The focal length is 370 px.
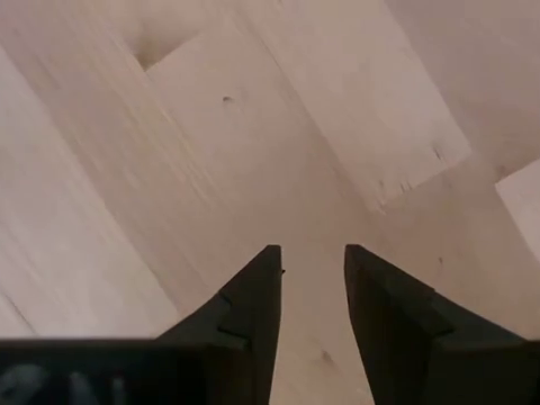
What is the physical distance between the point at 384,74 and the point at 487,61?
0.04 meters

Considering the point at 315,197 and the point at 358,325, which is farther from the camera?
the point at 315,197

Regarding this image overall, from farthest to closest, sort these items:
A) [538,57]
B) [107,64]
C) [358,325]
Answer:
[107,64]
[538,57]
[358,325]

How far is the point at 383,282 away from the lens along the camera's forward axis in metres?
0.08

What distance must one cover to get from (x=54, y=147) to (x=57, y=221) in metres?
0.03

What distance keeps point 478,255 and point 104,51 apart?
0.18m

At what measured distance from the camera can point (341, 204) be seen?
0.484 feet

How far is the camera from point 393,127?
141mm

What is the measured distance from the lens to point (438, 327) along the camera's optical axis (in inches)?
2.39

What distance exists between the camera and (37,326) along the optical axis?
0.577 ft

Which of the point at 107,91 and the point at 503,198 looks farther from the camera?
the point at 107,91

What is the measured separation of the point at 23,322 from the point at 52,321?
1.6 centimetres

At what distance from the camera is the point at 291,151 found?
149mm

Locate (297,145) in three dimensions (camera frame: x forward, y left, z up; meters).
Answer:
(0.148, -0.011, 0.023)

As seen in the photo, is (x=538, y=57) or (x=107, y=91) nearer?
(x=538, y=57)

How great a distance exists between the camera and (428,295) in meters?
0.07

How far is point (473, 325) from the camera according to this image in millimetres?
61

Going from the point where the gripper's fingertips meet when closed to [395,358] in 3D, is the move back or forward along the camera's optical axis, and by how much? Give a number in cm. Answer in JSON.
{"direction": "back", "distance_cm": 3.7}

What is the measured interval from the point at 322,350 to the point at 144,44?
0.493 feet

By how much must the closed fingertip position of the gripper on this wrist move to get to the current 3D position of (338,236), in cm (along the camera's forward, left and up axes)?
(4.0, -1.3, 0.4)

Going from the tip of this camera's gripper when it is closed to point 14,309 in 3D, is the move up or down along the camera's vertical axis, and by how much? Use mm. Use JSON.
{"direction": "down", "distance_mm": 33}

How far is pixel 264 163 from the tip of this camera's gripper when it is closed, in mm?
57

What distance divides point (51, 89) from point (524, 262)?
0.21 m

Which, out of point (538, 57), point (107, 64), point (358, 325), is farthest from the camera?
point (107, 64)

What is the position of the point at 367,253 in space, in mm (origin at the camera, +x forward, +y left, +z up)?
(101, -28, -14)

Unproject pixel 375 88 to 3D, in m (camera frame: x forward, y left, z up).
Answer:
(0.141, -0.042, 0.045)

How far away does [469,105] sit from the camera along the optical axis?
0.14 m
